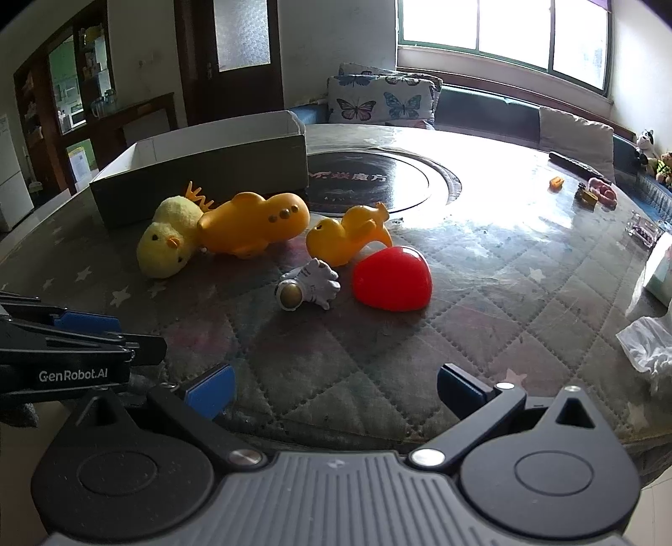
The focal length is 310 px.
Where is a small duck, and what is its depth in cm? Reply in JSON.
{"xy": [345, 235], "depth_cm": 24.2}
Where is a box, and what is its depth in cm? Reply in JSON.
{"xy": [202, 177], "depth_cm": 32.0}
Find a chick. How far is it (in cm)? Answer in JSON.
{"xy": [168, 248], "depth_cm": 23.5}
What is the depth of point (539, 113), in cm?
147.8
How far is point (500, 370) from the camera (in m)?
0.180
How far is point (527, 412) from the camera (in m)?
0.071
